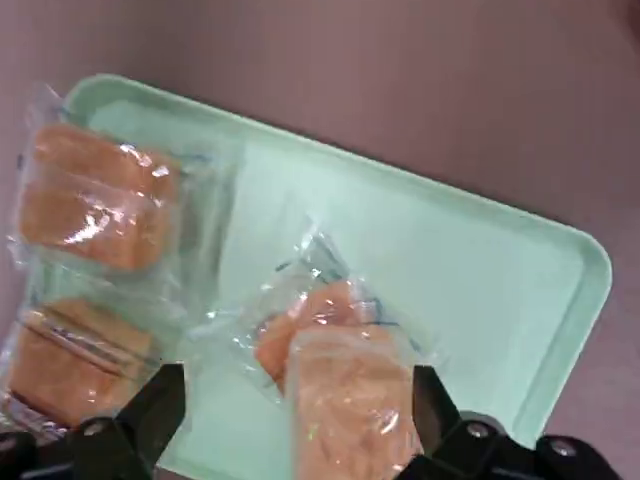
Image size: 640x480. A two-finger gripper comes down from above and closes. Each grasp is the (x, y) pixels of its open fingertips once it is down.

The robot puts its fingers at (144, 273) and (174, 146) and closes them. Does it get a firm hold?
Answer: Yes

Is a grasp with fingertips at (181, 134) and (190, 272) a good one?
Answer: No

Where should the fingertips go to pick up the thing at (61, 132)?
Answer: [[137, 271], [149, 135]]

